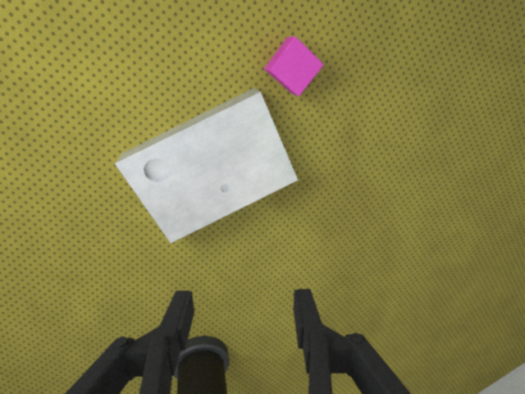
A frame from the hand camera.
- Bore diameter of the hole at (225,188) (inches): 0.4
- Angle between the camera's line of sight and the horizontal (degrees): 64
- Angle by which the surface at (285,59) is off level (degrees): 1
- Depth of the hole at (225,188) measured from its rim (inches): 0.2
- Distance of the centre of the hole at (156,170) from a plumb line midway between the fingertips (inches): 2.5
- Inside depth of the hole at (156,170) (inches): 0.3
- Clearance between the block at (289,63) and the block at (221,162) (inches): 0.9
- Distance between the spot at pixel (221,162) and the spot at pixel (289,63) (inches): 5.1
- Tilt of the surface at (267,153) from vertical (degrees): 90
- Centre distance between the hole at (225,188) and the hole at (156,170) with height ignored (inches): 3.1
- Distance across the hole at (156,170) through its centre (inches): 1.1
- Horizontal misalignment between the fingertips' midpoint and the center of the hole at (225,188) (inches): 1.3
